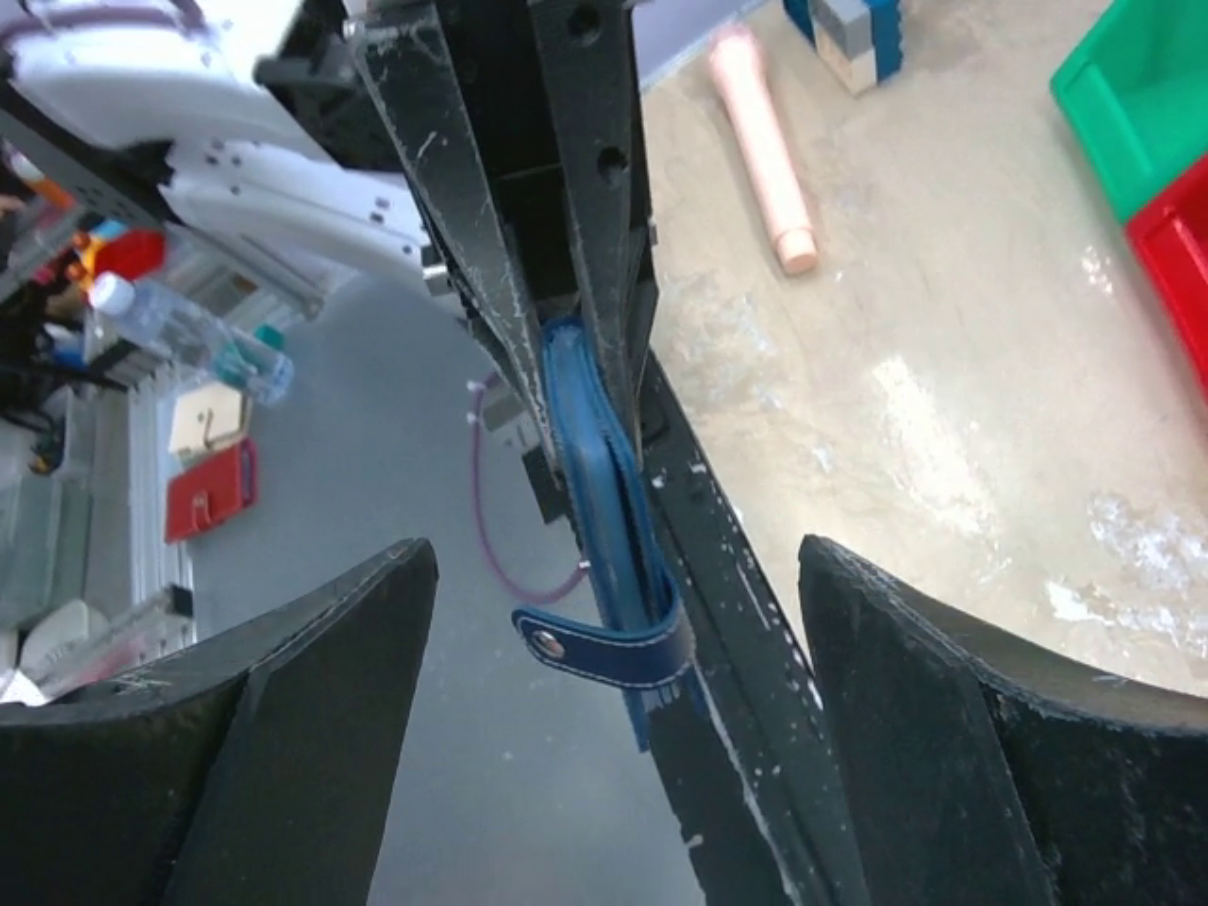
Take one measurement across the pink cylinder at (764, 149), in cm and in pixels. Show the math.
Real size ≈ 3.3 cm
Opposite edges: (743, 156), (786, 142)
Size in pixels = √((786 − 743)² + (156 − 142)²) = 45 px
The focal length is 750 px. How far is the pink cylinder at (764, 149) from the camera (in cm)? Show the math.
Depth = focal length × real size ÷ size in pixels = 750 × 3.3 ÷ 45 = 55.0 cm
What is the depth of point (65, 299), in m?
1.702
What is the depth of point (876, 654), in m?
0.105
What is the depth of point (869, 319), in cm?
50.2
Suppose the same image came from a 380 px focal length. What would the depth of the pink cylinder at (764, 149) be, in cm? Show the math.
Depth = focal length × real size ÷ size in pixels = 380 × 3.3 ÷ 45 = 27.9 cm
